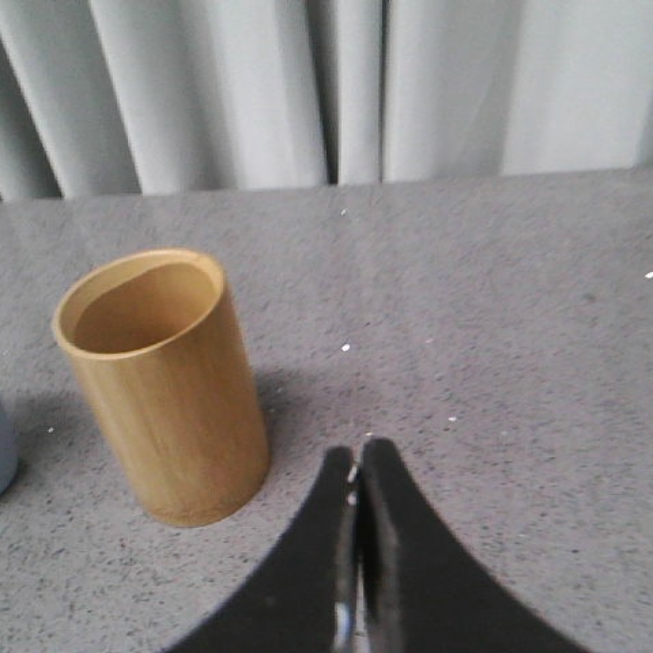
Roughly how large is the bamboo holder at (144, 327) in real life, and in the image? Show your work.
Physical span: about 14.7 cm
Opposite edges: (117, 260), (240, 505)
Span in pixels = sqrt((240 - 117)^2 + (505 - 260)^2) = 274 px
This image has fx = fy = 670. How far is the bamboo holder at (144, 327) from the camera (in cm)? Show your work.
Distance = focal length * physical span / span in pixels = 670 * 14.7 / 274 = 35.9 cm
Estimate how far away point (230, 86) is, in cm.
61.5
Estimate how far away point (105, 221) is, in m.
0.635
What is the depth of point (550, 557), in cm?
33.5
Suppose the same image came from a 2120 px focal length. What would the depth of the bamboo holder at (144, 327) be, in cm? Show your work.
Distance = focal length * physical span / span in pixels = 2120 * 14.7 / 274 = 113.7 cm
